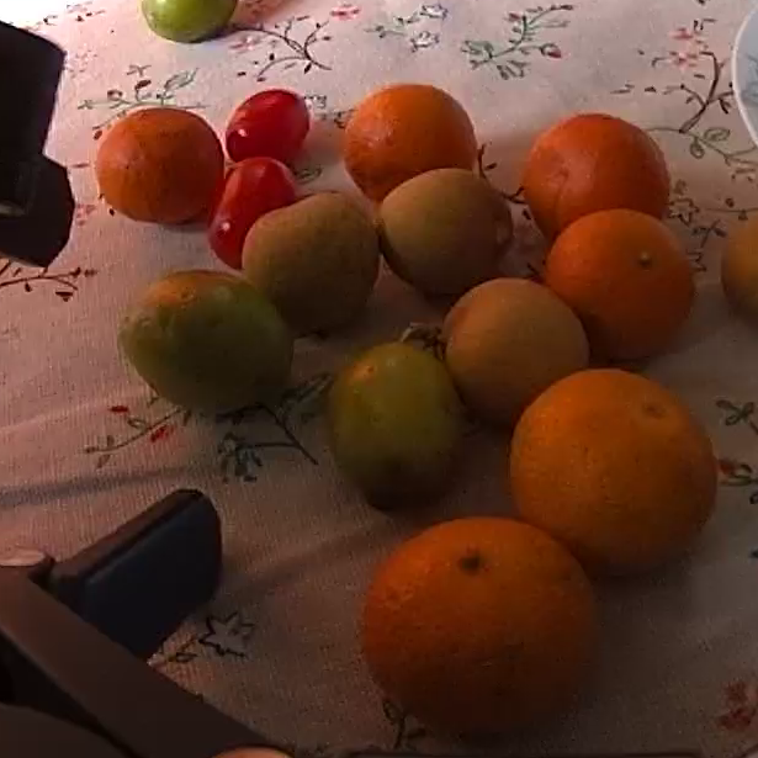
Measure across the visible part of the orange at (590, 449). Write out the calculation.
Physical size: about 3.3 cm
Edge pixels: (533, 403), (695, 534)
Apparent size = sqrt((695 - 533)^2 + (534 - 403)^2) = 208 px
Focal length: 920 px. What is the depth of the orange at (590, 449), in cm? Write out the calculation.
Depth = focal length * physical size / apparent size = 920 * 3.3 / 208 = 14.6 cm
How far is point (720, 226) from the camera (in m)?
0.22
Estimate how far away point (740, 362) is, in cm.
18.6
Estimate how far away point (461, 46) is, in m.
0.28
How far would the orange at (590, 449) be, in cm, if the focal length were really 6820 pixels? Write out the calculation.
Depth = focal length * physical size / apparent size = 6820 * 3.3 / 208 = 108.2 cm
